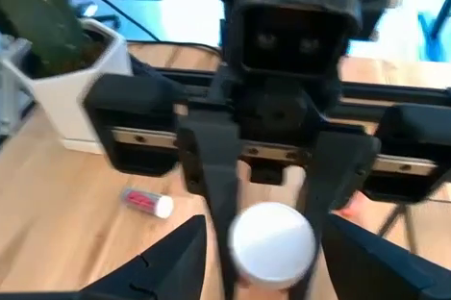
Checking: how far is the white cap at pixel (273, 249) from my camera right now in cm? Format: JSON

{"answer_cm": 9.4}

